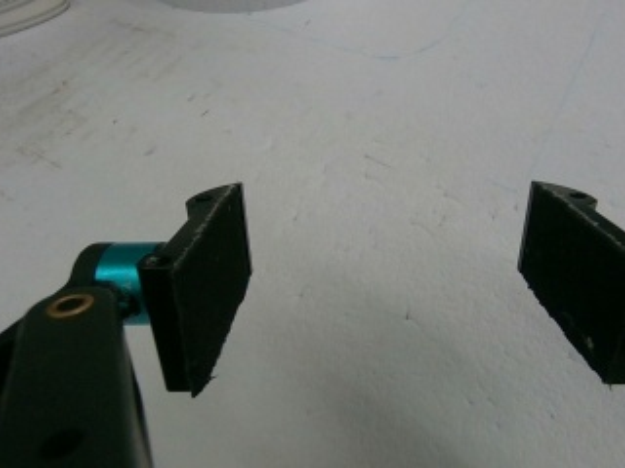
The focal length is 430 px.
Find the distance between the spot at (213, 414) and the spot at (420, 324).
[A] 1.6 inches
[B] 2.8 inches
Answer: [B] 2.8 inches
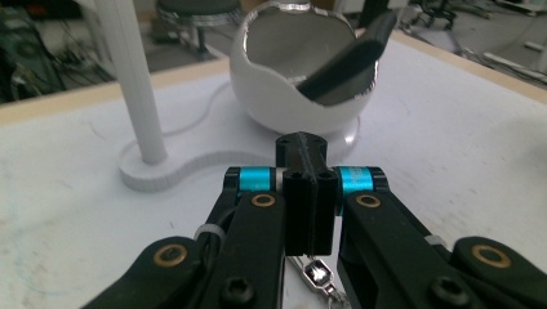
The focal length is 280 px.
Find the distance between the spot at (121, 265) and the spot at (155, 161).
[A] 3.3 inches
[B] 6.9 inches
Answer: [A] 3.3 inches
